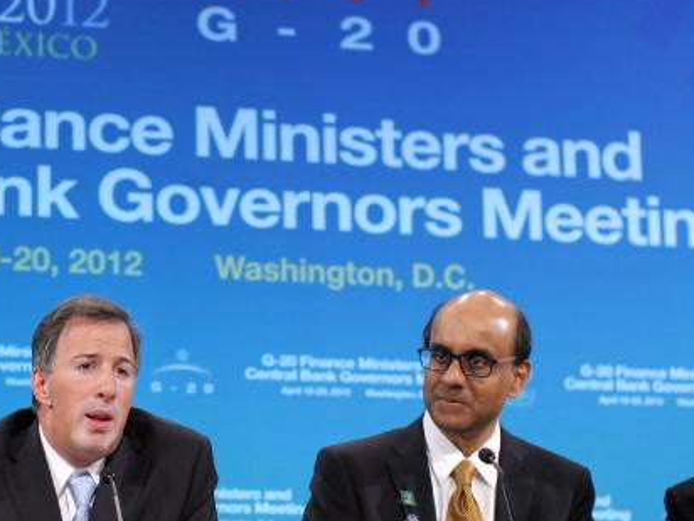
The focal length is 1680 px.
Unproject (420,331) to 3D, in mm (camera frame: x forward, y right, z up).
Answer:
(4142, 177, -173)

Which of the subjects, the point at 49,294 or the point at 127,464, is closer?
the point at 127,464

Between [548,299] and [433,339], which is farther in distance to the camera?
[548,299]

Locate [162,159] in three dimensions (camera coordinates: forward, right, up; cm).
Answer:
(401, -44, 24)

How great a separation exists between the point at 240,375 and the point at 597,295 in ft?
3.09

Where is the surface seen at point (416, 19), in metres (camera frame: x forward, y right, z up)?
(4.28, 0.17, 0.60)

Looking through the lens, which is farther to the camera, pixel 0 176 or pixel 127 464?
pixel 0 176

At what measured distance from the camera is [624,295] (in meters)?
4.31

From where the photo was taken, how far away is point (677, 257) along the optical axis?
4.36 metres

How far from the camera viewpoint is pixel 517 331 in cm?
343

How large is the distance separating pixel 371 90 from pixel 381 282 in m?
0.48

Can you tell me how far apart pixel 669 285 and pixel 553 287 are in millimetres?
312

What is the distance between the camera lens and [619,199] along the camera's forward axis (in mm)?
4340

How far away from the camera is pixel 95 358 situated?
3.15m

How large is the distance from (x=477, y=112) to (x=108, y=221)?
99 centimetres

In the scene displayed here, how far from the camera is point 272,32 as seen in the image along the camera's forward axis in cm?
416

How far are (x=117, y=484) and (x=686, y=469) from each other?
167cm

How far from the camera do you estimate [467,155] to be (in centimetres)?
425

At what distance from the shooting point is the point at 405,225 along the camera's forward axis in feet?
13.7

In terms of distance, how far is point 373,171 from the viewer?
4157 millimetres

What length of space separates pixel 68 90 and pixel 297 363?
2.80ft
